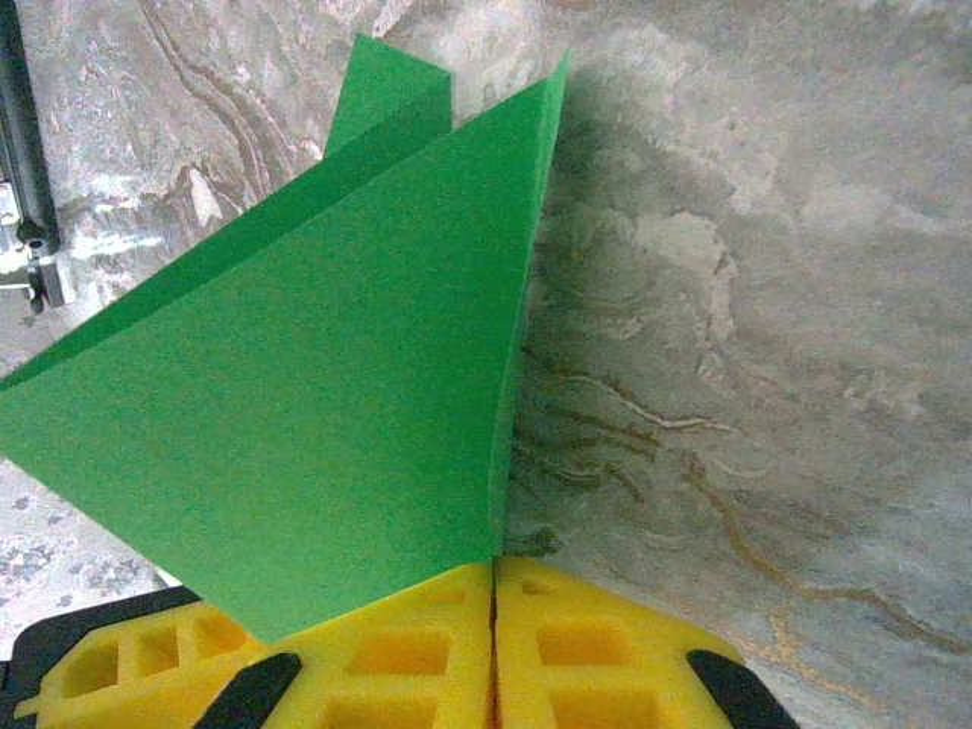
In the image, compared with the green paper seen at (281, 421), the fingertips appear lower.
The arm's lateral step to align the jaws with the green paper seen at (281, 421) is 3.0 centimetres to the left.
